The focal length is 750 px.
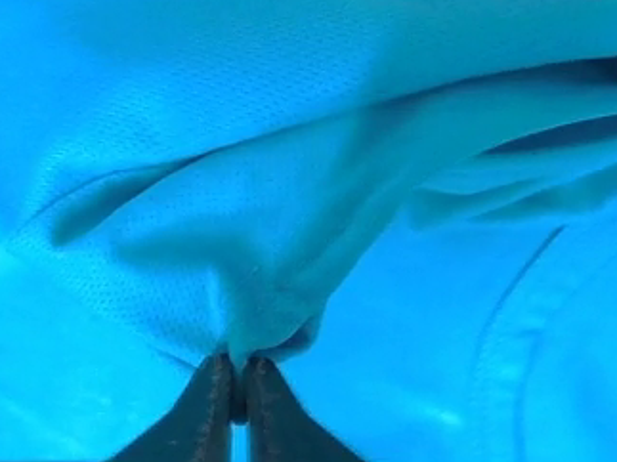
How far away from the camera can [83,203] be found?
0.17m

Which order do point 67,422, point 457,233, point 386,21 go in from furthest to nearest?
point 67,422, point 457,233, point 386,21

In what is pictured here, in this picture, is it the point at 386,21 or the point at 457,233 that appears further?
the point at 457,233

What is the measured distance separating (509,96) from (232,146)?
63mm

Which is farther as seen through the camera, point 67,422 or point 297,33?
point 67,422

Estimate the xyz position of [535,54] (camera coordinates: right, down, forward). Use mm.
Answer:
(48, -39, 163)

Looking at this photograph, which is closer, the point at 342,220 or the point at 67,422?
the point at 342,220

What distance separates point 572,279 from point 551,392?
1.62 inches

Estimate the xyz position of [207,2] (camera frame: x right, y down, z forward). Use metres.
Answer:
(-0.024, -0.055, 0.173)

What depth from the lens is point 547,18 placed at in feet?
0.53

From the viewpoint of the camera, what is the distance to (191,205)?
0.536ft

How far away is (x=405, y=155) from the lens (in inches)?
6.77

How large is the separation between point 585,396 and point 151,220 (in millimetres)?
146

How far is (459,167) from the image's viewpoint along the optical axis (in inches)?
7.23

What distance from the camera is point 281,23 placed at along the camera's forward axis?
0.539ft

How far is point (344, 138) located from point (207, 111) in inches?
1.25

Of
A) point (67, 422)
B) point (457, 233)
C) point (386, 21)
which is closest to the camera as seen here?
point (386, 21)

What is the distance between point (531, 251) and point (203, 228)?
9.9 centimetres

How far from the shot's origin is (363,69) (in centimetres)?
15.9

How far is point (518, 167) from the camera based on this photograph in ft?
0.60

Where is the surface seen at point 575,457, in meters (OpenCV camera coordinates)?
(0.084, 0.070, 0.238)

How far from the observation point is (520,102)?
17.0 cm
